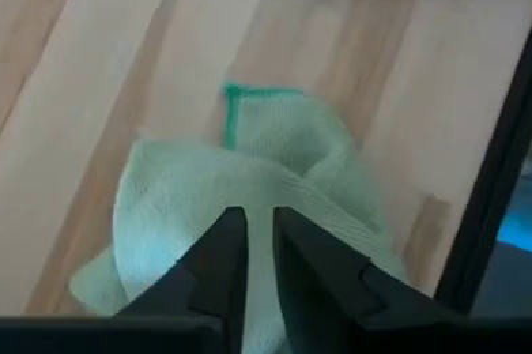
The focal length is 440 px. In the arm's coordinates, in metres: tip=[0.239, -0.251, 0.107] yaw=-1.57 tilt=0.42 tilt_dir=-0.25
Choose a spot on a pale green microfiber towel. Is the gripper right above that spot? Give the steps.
Pale green microfiber towel: at (191, 191)
Where the gripper would land: (216, 201)
Gap right in the picture ≈ -0.014 m
Gap up in the picture ≈ 0.006 m
Picture right, in the arm's axes = (cos(yaw), sin(yaw)) = (cos(-1.57), sin(-1.57)) = (0.001, -1.000)
Picture up, in the arm's axes = (-sin(yaw), cos(yaw)) = (1.000, 0.001)
Move = gap right * picture right + gap up * picture up = -0.014 * (0.001, -1.000) + 0.006 * (1.000, 0.001) = (0.006, 0.014) m
Goal = tip + move = (0.239, -0.251) + (0.006, 0.014) = (0.245, -0.237) m
Length of the move = sqrt(0.006^2 + 0.014^2) = 0.015 m
Lined up (within 0.02 m)? 0.015 < 0.02, so yes
